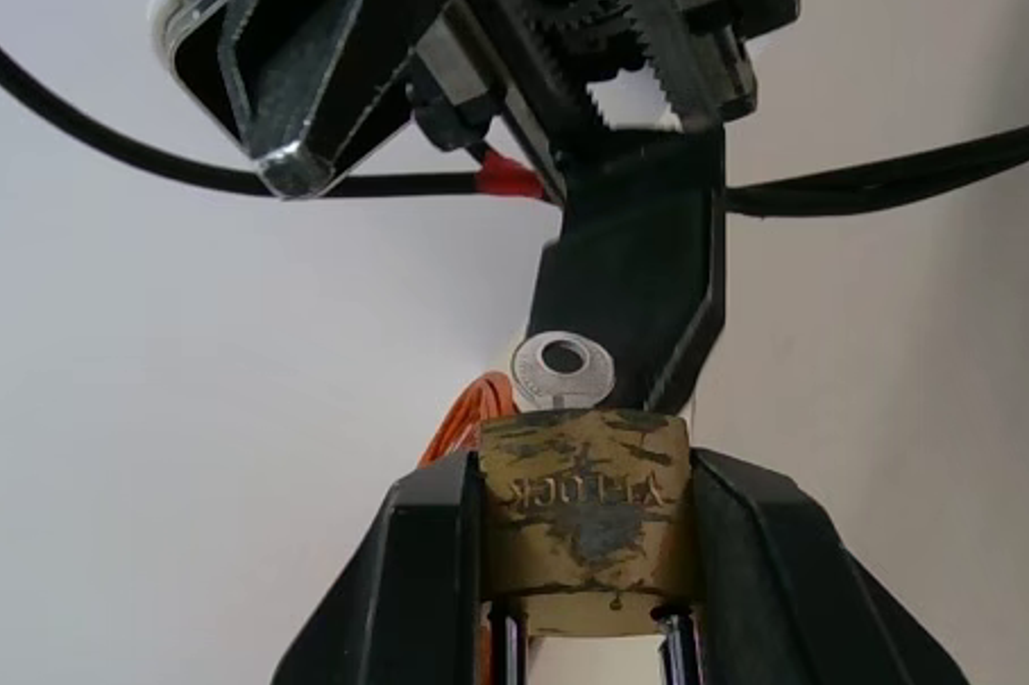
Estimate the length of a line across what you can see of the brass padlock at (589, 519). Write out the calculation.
Physical span ≈ 2.4 cm
Edge pixels: (588, 410), (592, 635)
Span in the image = √((592 − 588)² + (635 − 410)²) = 225 px
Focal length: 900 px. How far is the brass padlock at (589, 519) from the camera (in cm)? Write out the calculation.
Depth = focal length × physical span / span in the image = 900 × 2.4 / 225 = 9.6 cm
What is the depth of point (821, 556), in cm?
7.3
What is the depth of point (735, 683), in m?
0.08
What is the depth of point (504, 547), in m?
0.09
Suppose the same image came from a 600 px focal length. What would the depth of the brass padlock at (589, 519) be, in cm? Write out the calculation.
Depth = focal length × physical span / span in the image = 600 × 2.4 / 225 = 6.4 cm
